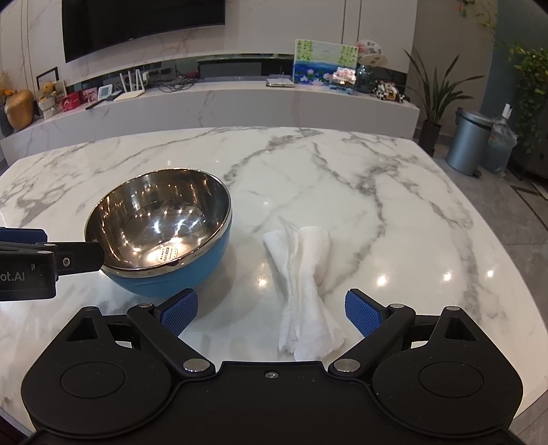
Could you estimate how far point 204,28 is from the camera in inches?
45.46

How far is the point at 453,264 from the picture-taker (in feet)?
0.818

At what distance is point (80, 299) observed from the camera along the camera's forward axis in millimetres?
199

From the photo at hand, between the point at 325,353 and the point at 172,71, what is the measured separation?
1.766 meters

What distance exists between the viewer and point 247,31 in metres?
1.186

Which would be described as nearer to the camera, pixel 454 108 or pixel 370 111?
pixel 370 111

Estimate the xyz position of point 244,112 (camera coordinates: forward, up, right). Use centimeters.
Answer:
(132.4, 66.2, -16.1)

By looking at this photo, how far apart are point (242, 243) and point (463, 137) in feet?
5.539

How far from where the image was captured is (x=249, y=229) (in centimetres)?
28.3

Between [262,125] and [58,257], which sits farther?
[262,125]

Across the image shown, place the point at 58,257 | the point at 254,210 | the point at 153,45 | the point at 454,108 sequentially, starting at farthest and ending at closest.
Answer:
the point at 454,108 > the point at 153,45 > the point at 254,210 > the point at 58,257

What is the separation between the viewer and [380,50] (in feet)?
3.871

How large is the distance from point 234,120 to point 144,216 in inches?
50.62

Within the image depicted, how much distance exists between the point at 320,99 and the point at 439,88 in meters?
0.861

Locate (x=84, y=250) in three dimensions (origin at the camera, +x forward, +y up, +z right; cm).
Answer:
(12.3, -1.2, -11.2)

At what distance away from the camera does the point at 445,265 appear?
9.83 inches

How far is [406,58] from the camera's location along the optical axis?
1230mm

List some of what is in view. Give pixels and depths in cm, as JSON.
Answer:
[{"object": "white cloth", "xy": [303, 281], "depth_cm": 21.3}, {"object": "marble table", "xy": [394, 205], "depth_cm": 32.7}, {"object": "long white shelf", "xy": [240, 99], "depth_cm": 127.7}]
